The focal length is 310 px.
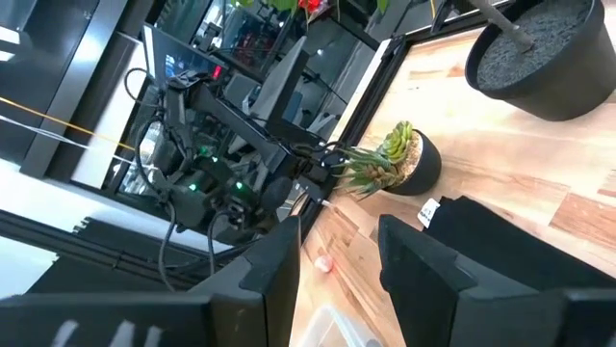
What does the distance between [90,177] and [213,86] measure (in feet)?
10.38

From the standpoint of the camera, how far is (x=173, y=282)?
68.3cm

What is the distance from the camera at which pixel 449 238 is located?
1.264 ft

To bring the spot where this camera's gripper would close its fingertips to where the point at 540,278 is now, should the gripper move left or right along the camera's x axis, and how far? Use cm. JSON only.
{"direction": "right", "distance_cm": 19.2}

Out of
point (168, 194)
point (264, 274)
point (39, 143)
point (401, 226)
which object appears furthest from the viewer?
point (39, 143)

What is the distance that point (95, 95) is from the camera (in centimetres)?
298.0

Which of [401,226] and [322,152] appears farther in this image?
[322,152]

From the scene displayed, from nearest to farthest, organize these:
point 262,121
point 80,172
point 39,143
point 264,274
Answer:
point 264,274 → point 262,121 → point 39,143 → point 80,172

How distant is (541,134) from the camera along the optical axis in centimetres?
35.0

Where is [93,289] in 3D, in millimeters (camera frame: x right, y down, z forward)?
(-1818, 954, 2552)

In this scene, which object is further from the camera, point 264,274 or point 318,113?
point 318,113

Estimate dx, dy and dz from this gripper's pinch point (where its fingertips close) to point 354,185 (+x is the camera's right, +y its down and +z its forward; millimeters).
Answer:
(51, -1, 362)

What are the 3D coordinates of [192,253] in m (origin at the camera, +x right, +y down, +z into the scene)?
(-1.285, 0.832, 3.279)

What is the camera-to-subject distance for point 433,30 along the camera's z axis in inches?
24.68

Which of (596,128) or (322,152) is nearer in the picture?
(596,128)

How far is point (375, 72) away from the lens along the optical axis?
0.80 metres

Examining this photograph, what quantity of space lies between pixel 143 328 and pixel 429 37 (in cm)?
73.3

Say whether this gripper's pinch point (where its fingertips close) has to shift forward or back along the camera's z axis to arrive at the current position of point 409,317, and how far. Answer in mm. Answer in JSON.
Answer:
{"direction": "back", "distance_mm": 29}

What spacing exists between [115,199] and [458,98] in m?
3.65

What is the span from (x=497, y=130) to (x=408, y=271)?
40.0 centimetres

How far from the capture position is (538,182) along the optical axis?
32.9cm

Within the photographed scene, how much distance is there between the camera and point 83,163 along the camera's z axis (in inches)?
121.16

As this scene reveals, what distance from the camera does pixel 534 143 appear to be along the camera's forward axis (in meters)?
0.35

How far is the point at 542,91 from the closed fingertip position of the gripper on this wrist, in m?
0.29

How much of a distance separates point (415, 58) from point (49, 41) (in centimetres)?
335.2

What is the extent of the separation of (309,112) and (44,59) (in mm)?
2493

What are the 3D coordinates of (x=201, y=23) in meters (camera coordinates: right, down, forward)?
(-1.228, -1.639, 3.392)
